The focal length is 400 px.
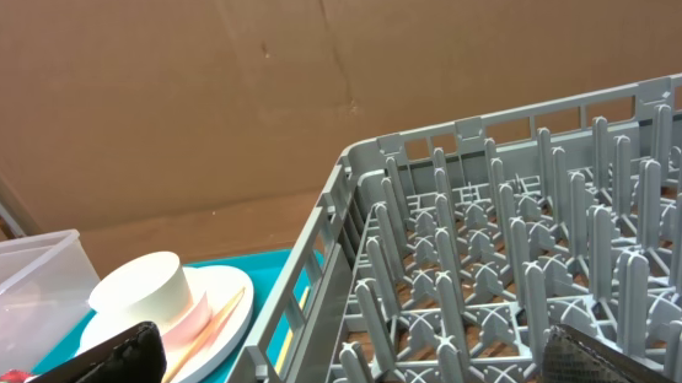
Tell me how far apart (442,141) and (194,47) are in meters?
0.399

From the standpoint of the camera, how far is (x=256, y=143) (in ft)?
2.169

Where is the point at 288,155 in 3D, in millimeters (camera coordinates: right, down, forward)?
(-86, -59, 657)

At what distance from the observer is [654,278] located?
287 millimetres

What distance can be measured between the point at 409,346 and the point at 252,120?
45.7 centimetres

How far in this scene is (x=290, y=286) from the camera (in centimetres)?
27.6

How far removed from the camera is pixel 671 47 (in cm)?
47.5

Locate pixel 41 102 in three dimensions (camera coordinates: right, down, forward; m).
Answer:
(-0.540, -0.160, 0.729)

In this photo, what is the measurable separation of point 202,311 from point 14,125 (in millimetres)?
678

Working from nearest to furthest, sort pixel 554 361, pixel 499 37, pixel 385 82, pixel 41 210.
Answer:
pixel 554 361 → pixel 499 37 → pixel 385 82 → pixel 41 210

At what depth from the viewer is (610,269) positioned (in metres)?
0.280

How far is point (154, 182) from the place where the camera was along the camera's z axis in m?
0.751

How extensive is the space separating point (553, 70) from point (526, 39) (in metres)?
0.055

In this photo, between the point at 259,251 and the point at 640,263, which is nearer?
the point at 640,263

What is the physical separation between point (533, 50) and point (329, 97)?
0.283 meters

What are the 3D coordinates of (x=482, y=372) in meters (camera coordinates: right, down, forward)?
(0.096, 0.123, 0.264)

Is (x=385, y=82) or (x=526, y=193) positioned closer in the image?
(x=526, y=193)

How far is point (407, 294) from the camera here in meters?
0.362

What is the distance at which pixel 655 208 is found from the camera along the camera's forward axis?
0.991 ft

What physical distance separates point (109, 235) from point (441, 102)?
670 mm

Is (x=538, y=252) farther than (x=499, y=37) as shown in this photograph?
No

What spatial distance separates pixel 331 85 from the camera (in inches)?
23.19

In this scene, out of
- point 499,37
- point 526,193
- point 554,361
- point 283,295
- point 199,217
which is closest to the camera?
point 554,361
